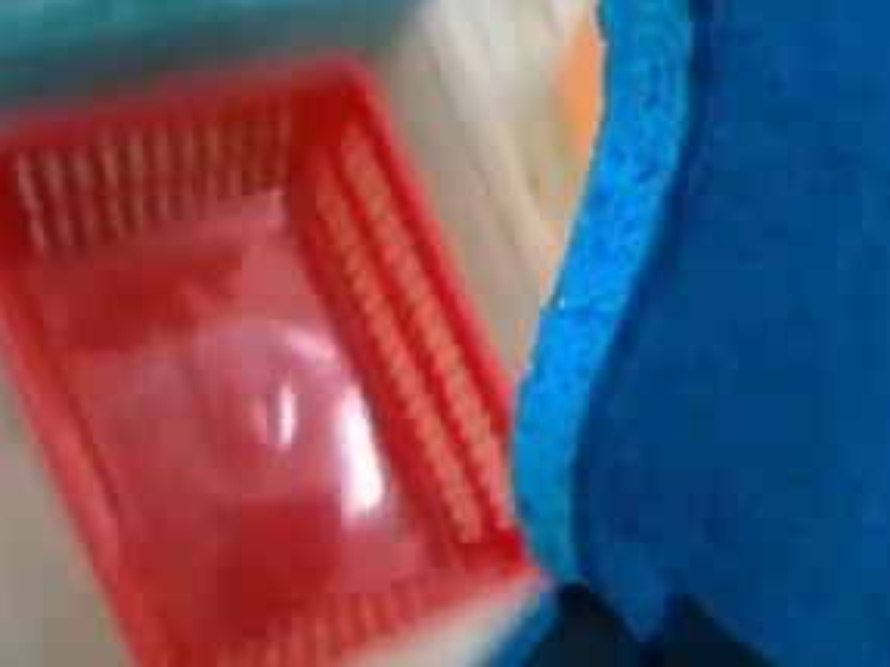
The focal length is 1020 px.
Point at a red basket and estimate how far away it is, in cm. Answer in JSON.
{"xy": [215, 445], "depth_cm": 29.7}
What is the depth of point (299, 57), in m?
0.288
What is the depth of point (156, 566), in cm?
28.4
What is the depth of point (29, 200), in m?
0.261
